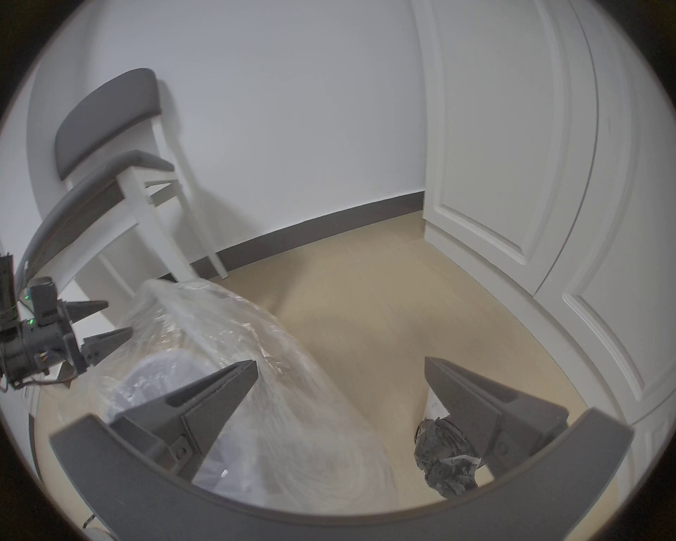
[request] Estimate how far the point at (368, 274) lies from the point at (429, 119) in the physical scene. A rough figure will do.
[reply] About 46 cm.
[request] So how far away from us is the point at (368, 274) in this picture? A rough figure will do.
[reply] About 53 cm.
[request] What's the distance to the point at (305, 125) from the camera position? A rough figure will do.
[reply] About 47 cm.
[request] depth from camera for the point at (489, 309)
A rough figure will do.
[reply] About 36 cm.
